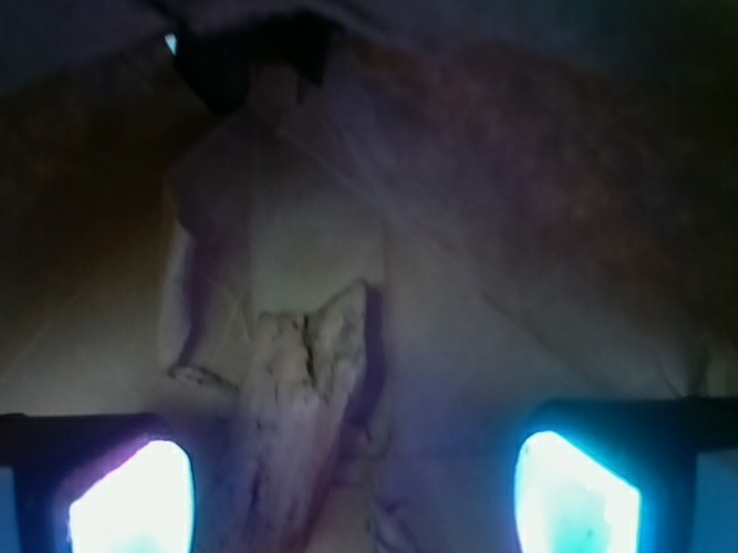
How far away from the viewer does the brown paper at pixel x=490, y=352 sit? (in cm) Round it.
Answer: 9 centimeters, roughly.
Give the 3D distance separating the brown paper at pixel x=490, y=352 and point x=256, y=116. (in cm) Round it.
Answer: Around 7 centimeters.
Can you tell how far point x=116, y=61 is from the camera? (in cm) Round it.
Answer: That's 9 centimeters.
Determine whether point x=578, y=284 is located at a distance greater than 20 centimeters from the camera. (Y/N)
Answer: N
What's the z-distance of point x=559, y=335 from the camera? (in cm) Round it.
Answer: I'd say 9 centimeters.
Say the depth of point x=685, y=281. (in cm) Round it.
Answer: It's 9 centimeters away.
